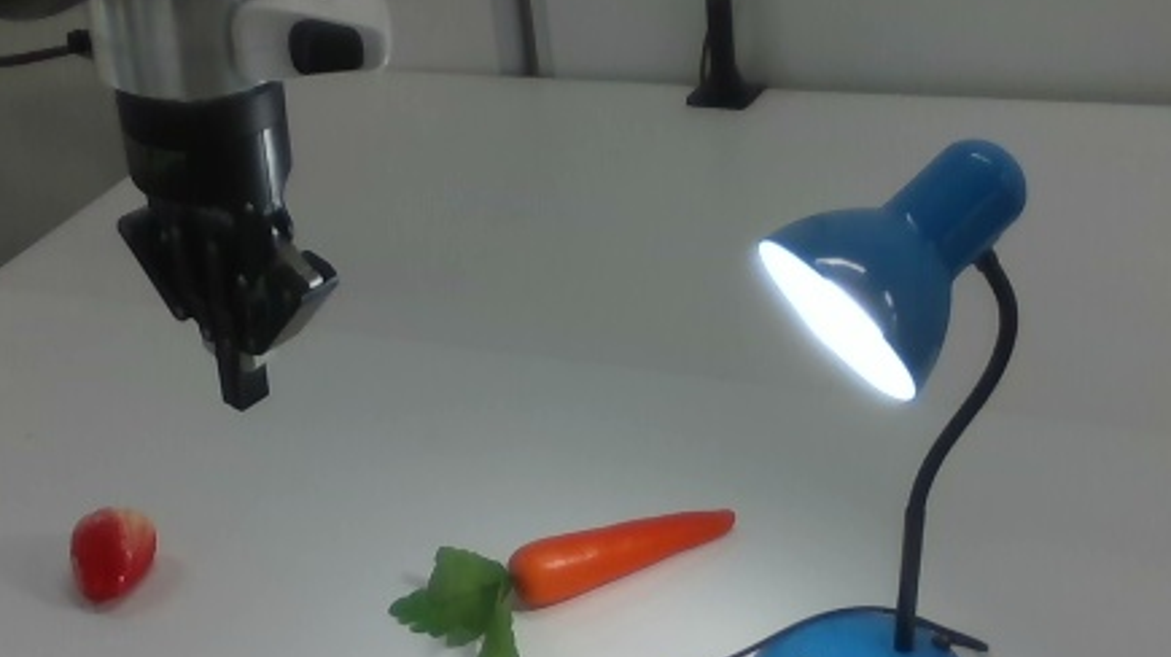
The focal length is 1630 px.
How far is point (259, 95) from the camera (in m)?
0.729
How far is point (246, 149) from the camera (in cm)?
72.7
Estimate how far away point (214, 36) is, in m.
0.686
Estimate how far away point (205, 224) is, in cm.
77.0
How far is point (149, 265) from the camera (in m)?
0.813
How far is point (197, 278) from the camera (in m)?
0.788
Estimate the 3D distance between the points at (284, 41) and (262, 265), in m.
0.112
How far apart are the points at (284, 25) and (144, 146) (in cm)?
8.7
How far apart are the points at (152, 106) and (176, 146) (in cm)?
2.2
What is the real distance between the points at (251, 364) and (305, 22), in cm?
18.6
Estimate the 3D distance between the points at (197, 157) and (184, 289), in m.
0.094
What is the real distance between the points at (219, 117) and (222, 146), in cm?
1.4
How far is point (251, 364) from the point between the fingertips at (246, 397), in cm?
3.3
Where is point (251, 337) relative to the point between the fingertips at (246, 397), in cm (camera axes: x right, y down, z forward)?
1.1, -2.8, -4.9
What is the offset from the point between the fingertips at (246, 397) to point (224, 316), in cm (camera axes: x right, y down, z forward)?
-0.3, -3.8, -4.4
